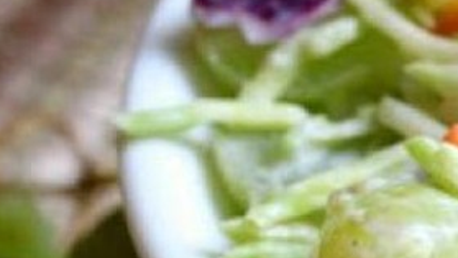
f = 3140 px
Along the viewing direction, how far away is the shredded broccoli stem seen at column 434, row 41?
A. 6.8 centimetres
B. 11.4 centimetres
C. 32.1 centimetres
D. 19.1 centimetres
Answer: C
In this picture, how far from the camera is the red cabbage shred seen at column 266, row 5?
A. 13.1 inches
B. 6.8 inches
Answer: A
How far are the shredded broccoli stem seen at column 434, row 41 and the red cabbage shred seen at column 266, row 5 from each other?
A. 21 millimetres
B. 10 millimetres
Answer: A
